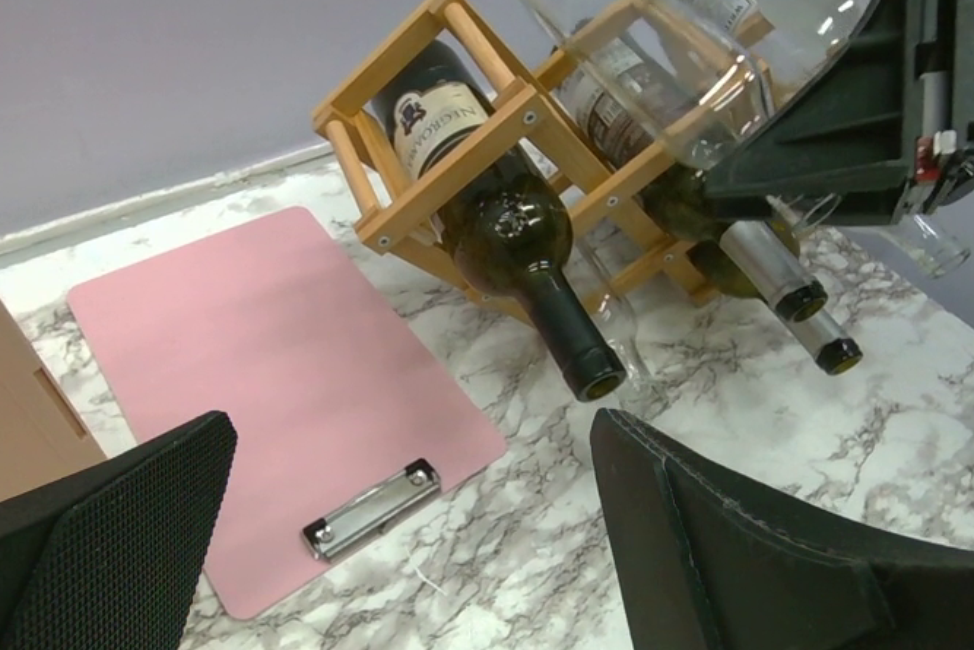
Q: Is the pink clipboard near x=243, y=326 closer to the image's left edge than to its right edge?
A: Yes
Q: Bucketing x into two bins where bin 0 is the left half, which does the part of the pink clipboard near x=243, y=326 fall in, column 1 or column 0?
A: Column 0
